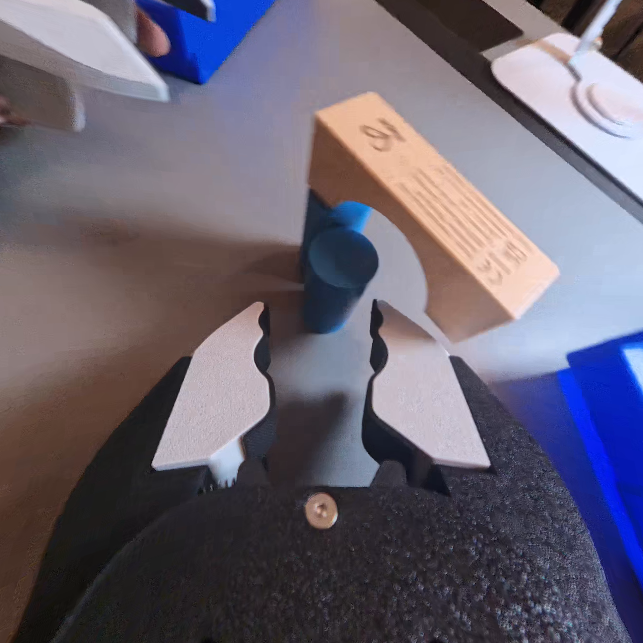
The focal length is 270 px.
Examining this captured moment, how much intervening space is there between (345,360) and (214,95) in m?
0.234

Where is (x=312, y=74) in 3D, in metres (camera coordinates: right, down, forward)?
(-0.008, -0.220, 0.241)

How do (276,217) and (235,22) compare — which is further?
(235,22)

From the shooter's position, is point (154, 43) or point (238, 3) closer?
point (154, 43)

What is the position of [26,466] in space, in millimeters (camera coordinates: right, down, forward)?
(-133, 65, 122)

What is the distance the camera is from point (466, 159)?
0.229 m

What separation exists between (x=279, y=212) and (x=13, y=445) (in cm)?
18.5

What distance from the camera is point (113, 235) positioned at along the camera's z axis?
0.542ft

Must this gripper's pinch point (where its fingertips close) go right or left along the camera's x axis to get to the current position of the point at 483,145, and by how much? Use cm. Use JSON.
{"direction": "right", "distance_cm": 14.4}

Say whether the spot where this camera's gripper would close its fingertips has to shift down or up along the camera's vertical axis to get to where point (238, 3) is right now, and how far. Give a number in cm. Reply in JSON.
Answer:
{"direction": "up", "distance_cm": 24.7}

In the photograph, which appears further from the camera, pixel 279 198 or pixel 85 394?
pixel 279 198

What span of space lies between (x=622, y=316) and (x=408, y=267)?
161mm

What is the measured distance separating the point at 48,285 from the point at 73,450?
0.300ft

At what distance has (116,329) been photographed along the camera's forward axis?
5.78 inches

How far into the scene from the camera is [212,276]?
165 mm

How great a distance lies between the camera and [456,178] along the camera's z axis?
89 mm

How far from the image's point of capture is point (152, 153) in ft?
0.621

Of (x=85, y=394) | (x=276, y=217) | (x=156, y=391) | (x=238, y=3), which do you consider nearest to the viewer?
(x=156, y=391)

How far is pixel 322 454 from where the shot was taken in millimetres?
140

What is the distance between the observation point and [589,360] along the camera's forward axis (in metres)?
0.136

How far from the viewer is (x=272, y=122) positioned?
215 mm

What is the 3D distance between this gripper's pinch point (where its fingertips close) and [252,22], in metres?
0.290

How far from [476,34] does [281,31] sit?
219mm

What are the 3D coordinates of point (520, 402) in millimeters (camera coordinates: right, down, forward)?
(121, 49, 164)

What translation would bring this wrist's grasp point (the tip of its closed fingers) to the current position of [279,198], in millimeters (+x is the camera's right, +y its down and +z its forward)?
(-29, -79, 47)

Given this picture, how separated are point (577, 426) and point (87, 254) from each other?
0.307 metres

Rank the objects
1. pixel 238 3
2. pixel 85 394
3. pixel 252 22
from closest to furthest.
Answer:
pixel 85 394
pixel 238 3
pixel 252 22
